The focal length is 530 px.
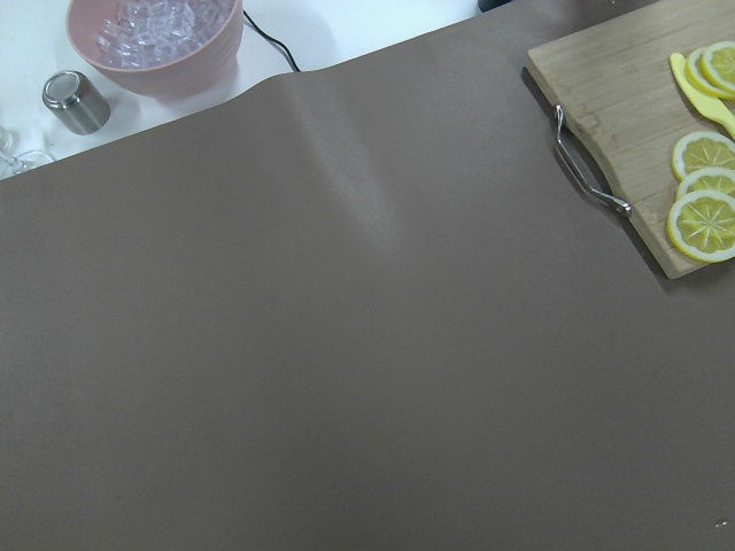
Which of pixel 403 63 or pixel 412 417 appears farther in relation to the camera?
pixel 403 63

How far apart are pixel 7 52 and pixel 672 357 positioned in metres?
0.856

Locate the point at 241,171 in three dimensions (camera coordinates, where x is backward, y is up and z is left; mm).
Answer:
(-489, 98, 115)

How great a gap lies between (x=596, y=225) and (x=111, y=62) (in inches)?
21.54

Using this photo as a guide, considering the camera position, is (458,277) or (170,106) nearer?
(458,277)

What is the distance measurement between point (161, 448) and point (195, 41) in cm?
45.3

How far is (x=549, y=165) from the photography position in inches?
18.09

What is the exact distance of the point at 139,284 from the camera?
0.456m

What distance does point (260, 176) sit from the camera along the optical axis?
0.485 m

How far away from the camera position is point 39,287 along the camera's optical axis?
0.464 meters

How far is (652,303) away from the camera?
16.08 inches

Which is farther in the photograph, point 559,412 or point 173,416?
point 173,416

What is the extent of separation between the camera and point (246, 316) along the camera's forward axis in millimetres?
436

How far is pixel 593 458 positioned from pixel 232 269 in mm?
313

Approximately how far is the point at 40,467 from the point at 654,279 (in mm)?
494

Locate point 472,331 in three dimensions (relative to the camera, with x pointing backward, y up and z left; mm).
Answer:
(-414, -41, -81)

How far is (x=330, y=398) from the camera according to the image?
40.5cm

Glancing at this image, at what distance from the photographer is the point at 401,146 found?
482 millimetres

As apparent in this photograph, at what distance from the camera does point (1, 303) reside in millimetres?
461

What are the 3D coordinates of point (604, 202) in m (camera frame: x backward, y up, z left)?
(-0.442, 0.063, -0.196)

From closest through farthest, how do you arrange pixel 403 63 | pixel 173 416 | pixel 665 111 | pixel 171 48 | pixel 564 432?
pixel 564 432 → pixel 173 416 → pixel 665 111 → pixel 403 63 → pixel 171 48

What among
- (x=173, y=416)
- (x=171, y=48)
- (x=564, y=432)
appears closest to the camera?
(x=564, y=432)

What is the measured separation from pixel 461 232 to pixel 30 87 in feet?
1.968
